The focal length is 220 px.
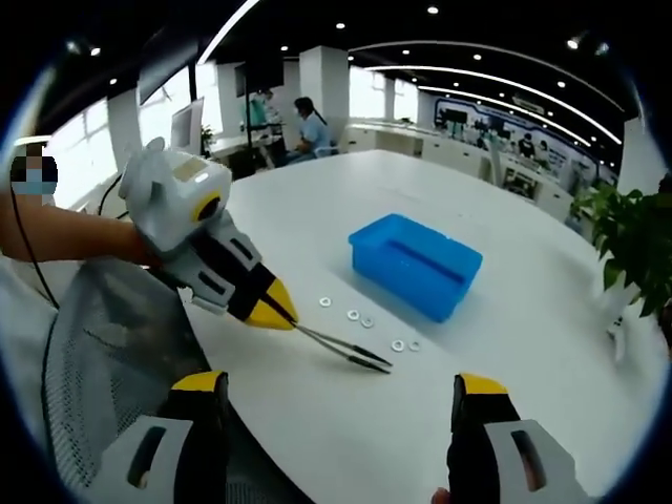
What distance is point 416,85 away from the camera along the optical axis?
4550mm

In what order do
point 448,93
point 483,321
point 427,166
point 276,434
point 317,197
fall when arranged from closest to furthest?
point 276,434 → point 483,321 → point 317,197 → point 427,166 → point 448,93

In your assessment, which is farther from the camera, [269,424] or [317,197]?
[317,197]

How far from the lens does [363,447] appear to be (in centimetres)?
14.7

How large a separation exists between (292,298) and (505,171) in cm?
480.8

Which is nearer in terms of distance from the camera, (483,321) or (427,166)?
(483,321)

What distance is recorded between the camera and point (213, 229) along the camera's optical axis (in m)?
0.169

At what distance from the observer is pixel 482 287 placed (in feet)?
0.994

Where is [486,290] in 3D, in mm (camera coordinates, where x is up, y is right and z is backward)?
(-38, 236, -298)

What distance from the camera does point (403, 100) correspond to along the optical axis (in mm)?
4825

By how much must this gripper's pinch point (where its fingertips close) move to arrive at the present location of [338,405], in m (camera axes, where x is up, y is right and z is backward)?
(-0.070, -0.004, -0.055)

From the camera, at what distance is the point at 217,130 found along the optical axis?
3301 millimetres

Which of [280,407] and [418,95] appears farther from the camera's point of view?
[418,95]

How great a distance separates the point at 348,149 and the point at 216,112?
9.071 feet

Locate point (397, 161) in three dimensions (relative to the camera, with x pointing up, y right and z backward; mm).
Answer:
(492, 274, -930)

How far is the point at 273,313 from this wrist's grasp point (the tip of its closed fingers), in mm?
94

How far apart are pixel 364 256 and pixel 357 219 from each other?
0.590ft

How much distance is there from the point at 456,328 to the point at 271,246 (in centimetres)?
32.1

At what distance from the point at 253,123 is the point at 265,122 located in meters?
0.106

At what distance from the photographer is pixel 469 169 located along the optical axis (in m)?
2.049

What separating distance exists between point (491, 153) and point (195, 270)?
129.4 centimetres

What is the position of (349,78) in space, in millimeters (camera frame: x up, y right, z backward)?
(3525, 194, -3044)

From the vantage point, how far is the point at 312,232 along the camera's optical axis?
1.361 feet

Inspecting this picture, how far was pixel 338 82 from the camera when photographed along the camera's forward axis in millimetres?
2961

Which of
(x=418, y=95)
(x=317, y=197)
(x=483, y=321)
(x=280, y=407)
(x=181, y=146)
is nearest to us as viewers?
(x=280, y=407)

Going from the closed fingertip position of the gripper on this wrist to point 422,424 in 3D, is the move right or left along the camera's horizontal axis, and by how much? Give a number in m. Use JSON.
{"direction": "right", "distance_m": 0.075}

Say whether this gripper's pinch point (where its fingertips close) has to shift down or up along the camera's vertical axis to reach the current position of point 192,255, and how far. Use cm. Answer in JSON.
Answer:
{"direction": "up", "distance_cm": 7.1}
